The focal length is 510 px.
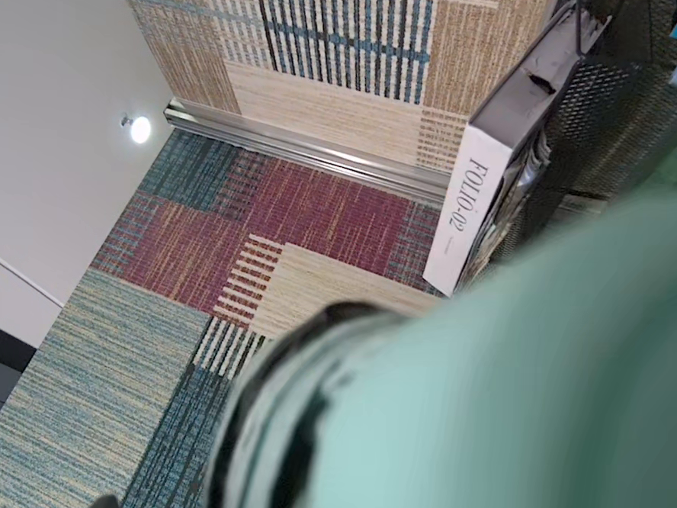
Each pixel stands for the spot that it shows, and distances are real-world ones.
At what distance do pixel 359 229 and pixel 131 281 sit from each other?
35.8 centimetres

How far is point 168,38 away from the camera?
74.2cm

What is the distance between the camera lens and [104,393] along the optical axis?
709 mm

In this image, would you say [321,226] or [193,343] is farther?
[321,226]

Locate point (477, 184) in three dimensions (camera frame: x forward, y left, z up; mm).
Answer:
(443, -117, 56)

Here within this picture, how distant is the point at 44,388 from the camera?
0.715 meters

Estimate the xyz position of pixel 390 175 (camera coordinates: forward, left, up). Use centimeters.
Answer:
(81.8, -8.1, 11.7)

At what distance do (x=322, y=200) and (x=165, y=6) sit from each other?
0.347 metres

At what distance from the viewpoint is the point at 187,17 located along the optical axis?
68.9 cm

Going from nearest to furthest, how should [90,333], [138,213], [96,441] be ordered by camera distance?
[96,441] < [90,333] < [138,213]

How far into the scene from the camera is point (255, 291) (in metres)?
0.765

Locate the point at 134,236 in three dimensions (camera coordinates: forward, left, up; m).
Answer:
(0.810, 0.329, 0.028)

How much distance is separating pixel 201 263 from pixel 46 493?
1.137 feet

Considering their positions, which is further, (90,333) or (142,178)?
(142,178)

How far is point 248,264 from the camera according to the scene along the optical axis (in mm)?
784

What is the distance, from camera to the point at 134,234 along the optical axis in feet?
2.663

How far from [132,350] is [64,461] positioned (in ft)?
0.508

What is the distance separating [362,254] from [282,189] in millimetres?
170

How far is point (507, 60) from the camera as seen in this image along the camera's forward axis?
579mm

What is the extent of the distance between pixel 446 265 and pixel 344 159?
0.316 metres

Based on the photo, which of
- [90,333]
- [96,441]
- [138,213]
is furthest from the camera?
[138,213]

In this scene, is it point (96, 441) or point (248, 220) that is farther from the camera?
point (248, 220)

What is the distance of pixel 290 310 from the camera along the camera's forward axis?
2.470 ft
